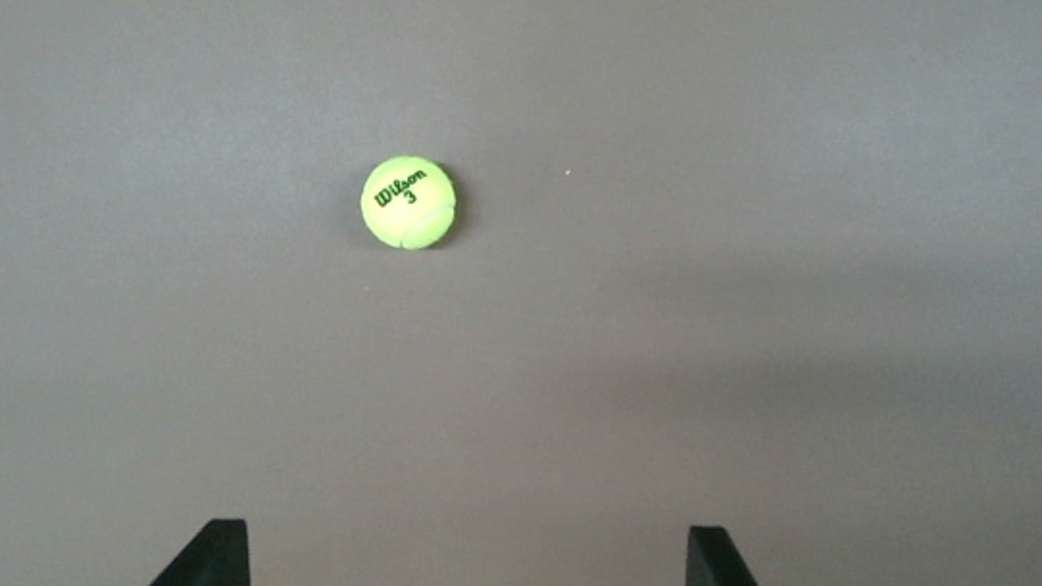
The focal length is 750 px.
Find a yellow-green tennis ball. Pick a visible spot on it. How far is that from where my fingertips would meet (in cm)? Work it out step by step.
Where the fingertips would meet: pixel (468, 568), depth ≈ 16.4 cm
Yellow-green tennis ball: pixel (408, 200), depth ≈ 52.4 cm
Forward = object depth − fingertip depth = 52.4 − 16.4 = 36.0 cm
Right of the fingertips ≈ -6.5 cm
Down from the fingertips ≈ -12.3 cm
Distance = √(forward² + right² + down²) = √(36.0² + (-6.5)² + (-12.3)²) = 38.6 cm
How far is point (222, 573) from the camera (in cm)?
13.9
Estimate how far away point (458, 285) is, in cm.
59.2
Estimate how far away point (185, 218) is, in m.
0.589
